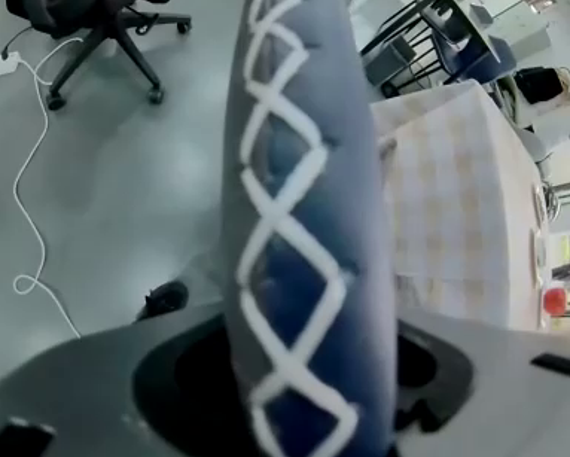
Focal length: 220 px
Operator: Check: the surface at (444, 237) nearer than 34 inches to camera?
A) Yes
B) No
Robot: A)
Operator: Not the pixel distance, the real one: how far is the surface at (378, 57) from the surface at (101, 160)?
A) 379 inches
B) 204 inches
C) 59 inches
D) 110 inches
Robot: C)
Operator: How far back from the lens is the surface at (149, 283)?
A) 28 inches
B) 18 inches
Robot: A)
